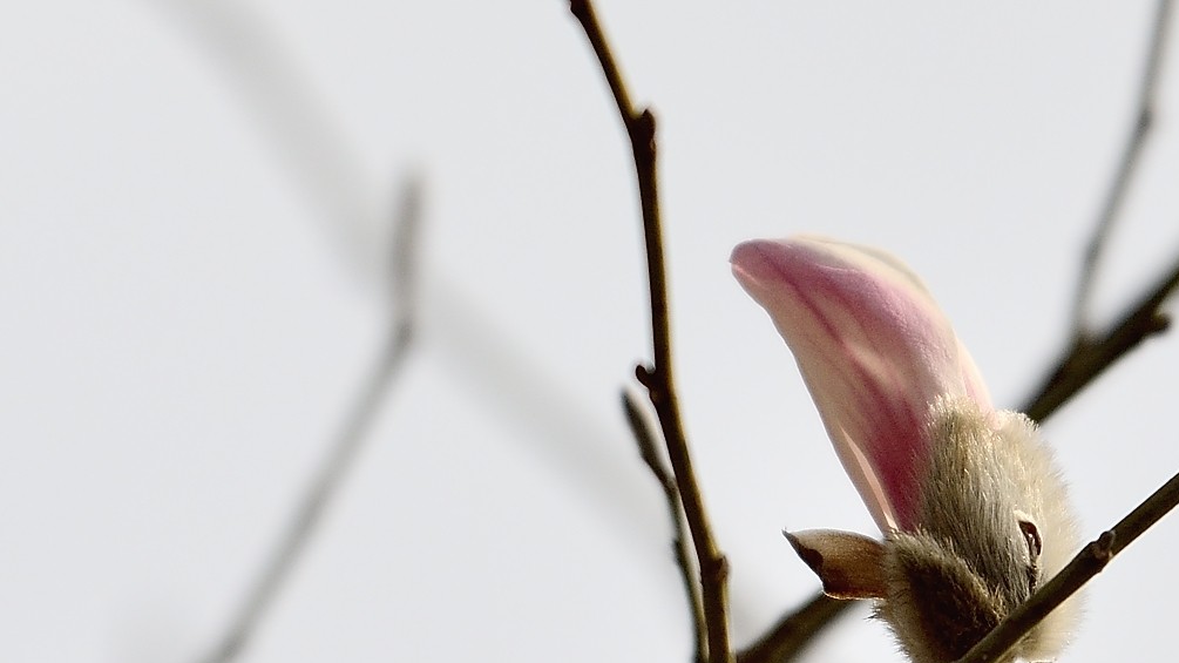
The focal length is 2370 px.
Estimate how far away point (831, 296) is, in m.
0.284
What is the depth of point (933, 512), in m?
0.279
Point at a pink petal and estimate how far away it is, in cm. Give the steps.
Location: (864, 358)
Endpoints: (799, 237), (914, 523)
Apparent size = sqrt((914 - 799)^2 + (523 - 237)^2) = 308 px
Real size ≈ 3.7 cm
Depth = focal length * real size / apparent size = 2370 * 3.7 / 308 = 28.5 cm
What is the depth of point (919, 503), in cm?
28.2
